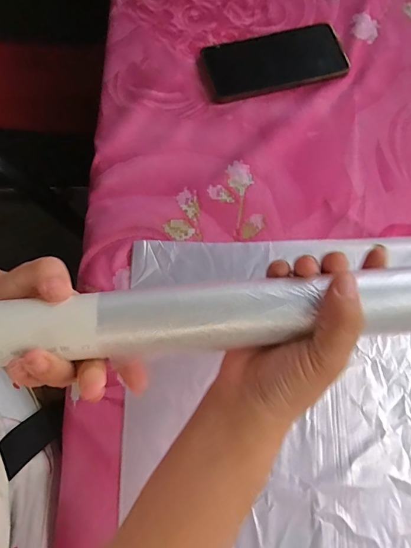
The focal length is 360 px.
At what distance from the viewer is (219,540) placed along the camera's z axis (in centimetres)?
20.0

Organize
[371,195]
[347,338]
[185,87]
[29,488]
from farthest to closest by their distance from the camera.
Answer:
[185,87]
[371,195]
[29,488]
[347,338]

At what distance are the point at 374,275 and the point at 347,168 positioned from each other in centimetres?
21.6

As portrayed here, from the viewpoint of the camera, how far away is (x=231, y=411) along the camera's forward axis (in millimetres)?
214

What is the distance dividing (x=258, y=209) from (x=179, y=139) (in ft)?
0.39

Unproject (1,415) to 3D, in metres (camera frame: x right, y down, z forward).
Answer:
(-0.185, 0.128, 0.330)

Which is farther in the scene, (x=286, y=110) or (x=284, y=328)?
(x=286, y=110)

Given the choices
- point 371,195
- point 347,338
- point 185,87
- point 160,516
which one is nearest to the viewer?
point 347,338

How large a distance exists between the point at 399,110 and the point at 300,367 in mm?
363

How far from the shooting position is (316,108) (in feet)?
1.35

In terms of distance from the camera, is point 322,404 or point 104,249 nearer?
point 322,404

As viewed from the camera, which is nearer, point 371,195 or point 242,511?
point 242,511

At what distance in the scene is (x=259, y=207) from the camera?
0.38 m

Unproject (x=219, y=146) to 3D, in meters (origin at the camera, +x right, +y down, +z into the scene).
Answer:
(0.016, -0.139, 0.397)

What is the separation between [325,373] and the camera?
0.641 feet

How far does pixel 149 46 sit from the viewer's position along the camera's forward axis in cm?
43.5

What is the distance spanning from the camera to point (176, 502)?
0.21m

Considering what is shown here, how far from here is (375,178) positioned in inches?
15.30

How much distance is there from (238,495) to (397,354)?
21.6 cm

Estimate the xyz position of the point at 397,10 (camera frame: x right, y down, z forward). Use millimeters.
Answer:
(235, -322, 447)

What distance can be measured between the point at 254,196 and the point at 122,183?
0.14m

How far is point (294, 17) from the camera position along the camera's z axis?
0.45m

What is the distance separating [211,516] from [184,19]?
0.51m
